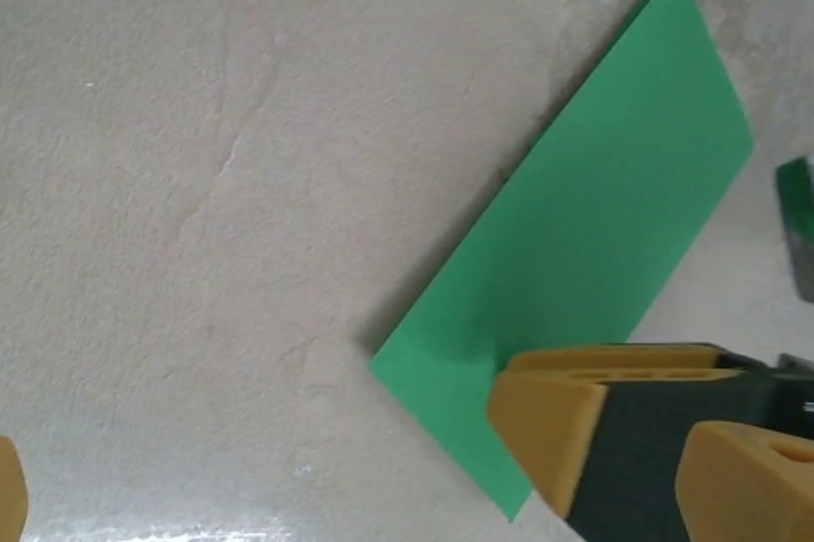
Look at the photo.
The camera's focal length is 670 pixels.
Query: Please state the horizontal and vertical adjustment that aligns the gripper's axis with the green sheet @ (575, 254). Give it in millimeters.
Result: 87 to the right, 50 down
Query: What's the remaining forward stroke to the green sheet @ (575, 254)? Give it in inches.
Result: 5.8
